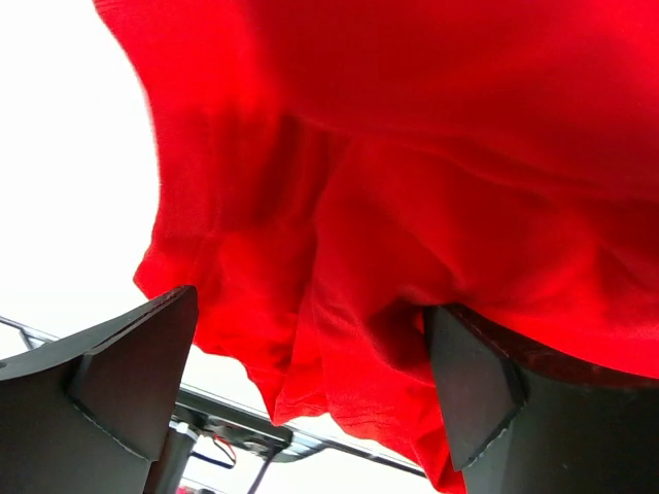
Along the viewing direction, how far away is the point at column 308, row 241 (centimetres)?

About 13 centimetres.

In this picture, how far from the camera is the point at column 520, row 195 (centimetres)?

About 10 centimetres.

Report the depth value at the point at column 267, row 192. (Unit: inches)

About 5 inches.

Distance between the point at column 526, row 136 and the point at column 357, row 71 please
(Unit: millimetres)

About 41 millimetres.

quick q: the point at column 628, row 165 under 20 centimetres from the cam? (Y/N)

Y.

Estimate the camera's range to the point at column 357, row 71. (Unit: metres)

About 0.09 metres.

